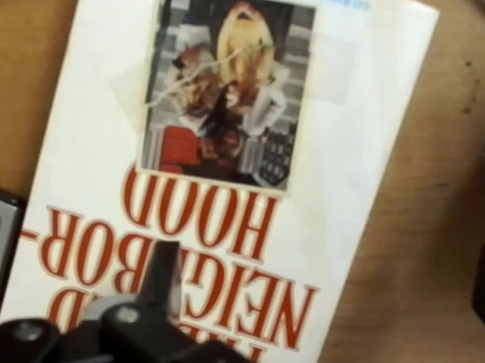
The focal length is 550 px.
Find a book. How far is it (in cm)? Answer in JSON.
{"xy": [243, 60], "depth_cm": 16.8}
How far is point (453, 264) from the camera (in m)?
0.191
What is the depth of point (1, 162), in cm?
19.7
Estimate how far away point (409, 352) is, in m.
0.197
